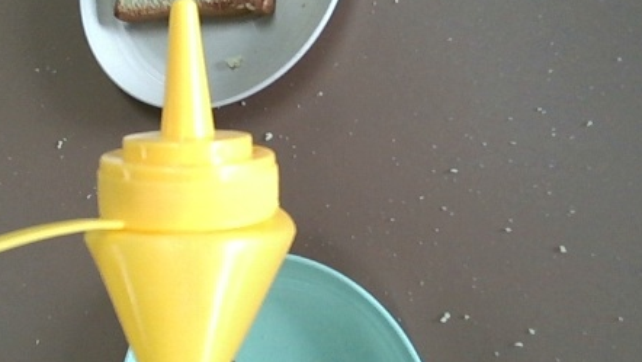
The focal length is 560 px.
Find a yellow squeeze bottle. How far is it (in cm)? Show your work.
Location: (189, 268)
Opposite edges: (107, 290), (292, 238)
Size in pixels = sqrt((292 - 107)^2 + (290 - 238)^2) = 192 px
Actual size ≈ 4.0 cm
Distance = focal length * actual size / size in pixels = 560 * 4.0 / 192 = 11.7 cm
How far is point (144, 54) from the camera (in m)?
0.402
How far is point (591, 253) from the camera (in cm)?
28.9
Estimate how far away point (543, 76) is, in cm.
30.5
